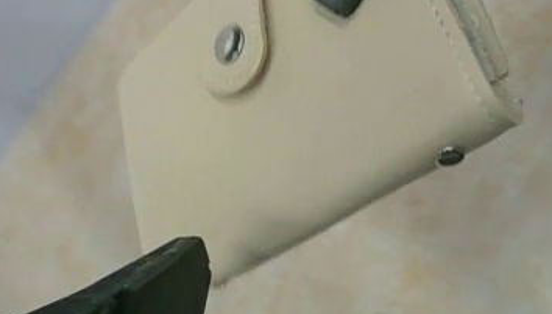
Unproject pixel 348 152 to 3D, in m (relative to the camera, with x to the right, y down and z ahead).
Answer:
(0.017, -0.001, 0.152)

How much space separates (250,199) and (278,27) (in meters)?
0.043

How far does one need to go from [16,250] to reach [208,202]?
22.19 inches

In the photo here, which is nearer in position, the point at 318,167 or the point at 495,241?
the point at 318,167

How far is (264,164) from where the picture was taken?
0.167 metres

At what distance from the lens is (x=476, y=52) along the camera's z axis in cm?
13.6

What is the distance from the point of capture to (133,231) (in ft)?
1.897

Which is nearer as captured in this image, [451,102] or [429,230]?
[451,102]

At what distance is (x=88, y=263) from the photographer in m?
0.600

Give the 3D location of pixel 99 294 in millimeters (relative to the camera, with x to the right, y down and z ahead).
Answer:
(-28, 22, 114)

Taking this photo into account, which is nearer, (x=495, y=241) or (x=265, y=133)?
(x=265, y=133)

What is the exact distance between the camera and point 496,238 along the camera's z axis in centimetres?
35.6

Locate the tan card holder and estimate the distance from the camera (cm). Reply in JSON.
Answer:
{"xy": [323, 135], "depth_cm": 15.6}

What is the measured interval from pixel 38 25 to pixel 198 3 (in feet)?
2.031

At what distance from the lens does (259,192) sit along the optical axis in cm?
16.7

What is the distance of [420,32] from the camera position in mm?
143

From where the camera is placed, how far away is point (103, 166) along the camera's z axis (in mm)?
650

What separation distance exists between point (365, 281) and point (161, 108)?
0.242 m
